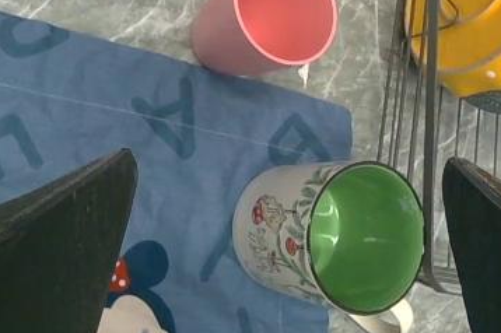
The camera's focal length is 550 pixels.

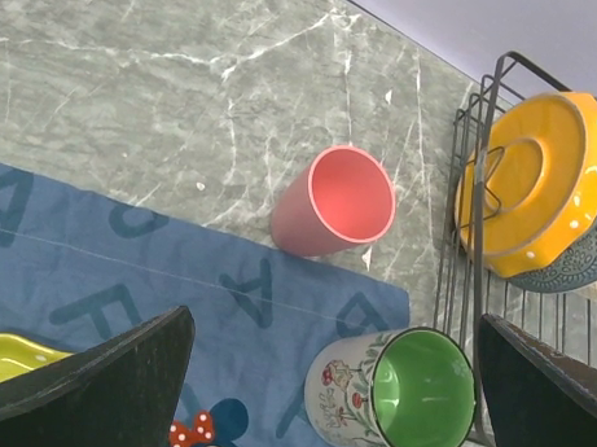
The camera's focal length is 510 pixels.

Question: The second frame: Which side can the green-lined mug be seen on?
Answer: right

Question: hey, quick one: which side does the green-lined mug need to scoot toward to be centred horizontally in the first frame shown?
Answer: left

